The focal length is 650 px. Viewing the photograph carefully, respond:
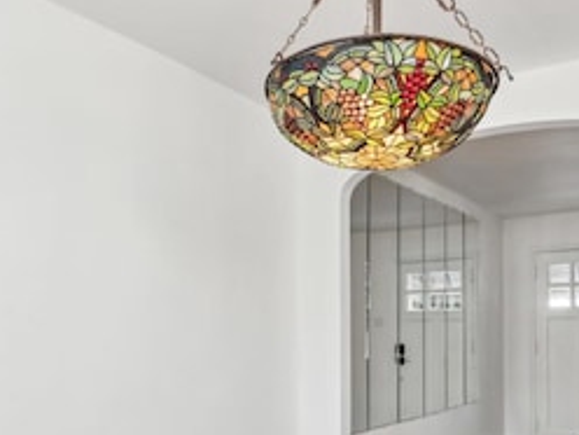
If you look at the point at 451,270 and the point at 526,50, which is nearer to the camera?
the point at 526,50

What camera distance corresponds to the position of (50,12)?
2.49 meters

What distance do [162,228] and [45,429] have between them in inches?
38.7

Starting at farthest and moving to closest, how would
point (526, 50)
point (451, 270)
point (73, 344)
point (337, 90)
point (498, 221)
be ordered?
1. point (498, 221)
2. point (451, 270)
3. point (526, 50)
4. point (73, 344)
5. point (337, 90)

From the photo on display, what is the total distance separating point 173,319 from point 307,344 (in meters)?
0.98

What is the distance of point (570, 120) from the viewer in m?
2.99

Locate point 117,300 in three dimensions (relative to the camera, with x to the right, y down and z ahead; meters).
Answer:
(-0.69, 0.34, 2.57)

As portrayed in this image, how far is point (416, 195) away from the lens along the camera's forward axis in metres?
5.07

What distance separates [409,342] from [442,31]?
107 inches

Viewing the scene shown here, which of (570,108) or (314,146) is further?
(570,108)

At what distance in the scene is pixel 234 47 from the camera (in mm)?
2897

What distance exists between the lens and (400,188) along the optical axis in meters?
4.80

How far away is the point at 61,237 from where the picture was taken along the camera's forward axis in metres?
2.39

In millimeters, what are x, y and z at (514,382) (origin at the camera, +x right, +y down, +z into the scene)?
(2362, 1754, 6702)

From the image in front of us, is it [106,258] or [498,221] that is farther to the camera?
[498,221]

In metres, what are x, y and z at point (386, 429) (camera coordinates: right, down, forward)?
(0.67, 1.48, 4.37)

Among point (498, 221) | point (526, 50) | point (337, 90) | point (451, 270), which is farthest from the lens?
point (498, 221)

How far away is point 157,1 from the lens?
8.23 feet

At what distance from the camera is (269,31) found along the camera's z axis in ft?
9.01

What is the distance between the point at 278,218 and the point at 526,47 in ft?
4.62

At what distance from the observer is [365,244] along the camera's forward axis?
4500 mm

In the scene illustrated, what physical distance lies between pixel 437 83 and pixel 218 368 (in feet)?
6.65

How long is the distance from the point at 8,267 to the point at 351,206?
7.53ft
